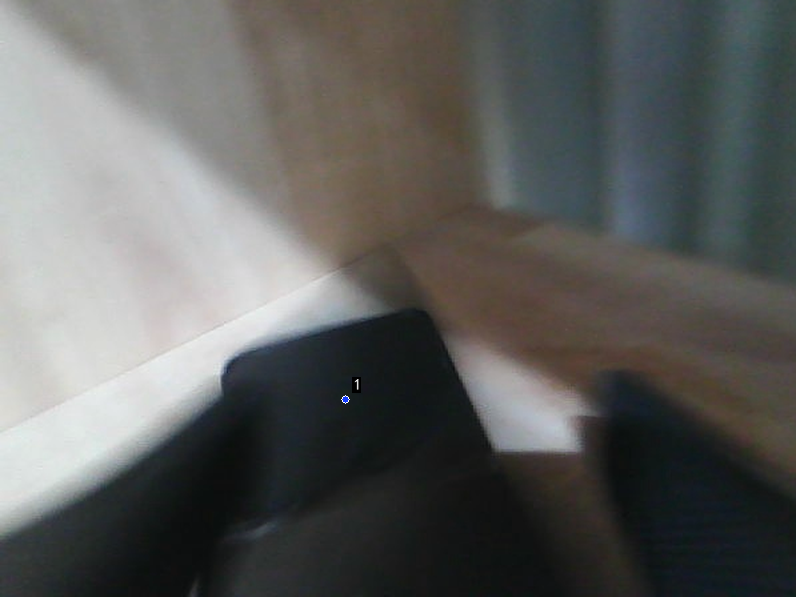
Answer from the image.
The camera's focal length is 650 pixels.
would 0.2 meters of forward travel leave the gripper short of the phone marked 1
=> No.
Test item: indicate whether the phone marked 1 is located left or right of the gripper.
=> Left.
